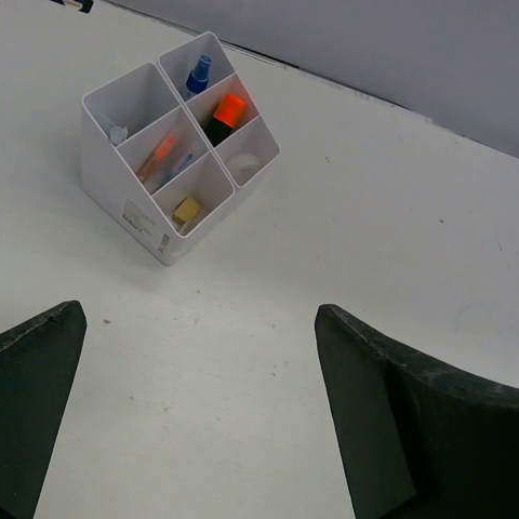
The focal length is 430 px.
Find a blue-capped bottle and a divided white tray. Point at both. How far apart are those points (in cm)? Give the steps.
Blue-capped bottle: pixel (198, 78), depth ≈ 46.3 cm
Divided white tray: pixel (143, 102), depth ≈ 44.5 cm
Offset in the image plane ≈ 6.6 cm
Depth offset = 46.3 - 44.5 = 1.8 cm
Distance = √(offset in the image plane² + depth offset²) = √(6.6² + 1.8²) = 6.8 cm
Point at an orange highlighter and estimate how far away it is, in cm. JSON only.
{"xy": [172, 137], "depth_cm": 45.5}
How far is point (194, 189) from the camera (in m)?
0.503
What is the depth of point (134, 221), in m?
0.450
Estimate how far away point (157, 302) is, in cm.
45.8
